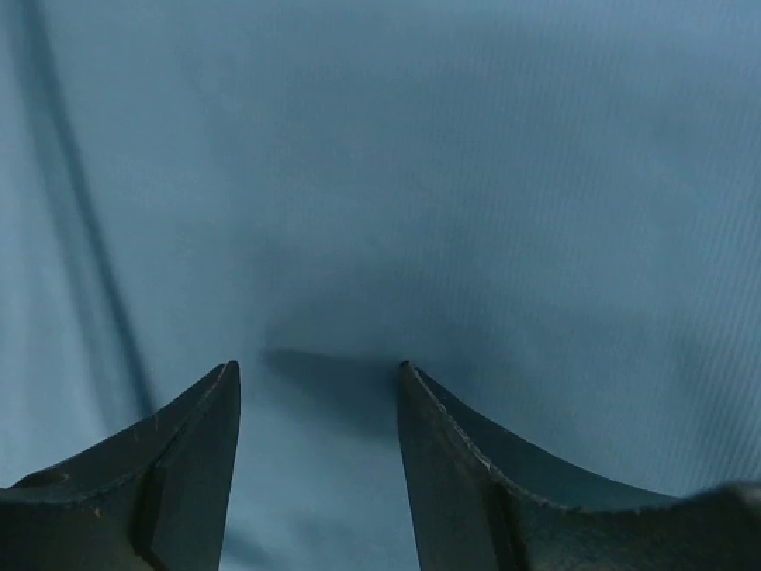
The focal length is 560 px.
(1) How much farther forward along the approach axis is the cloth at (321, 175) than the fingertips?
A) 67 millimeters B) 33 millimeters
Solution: B
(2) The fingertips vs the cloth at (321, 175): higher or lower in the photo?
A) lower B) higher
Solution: A
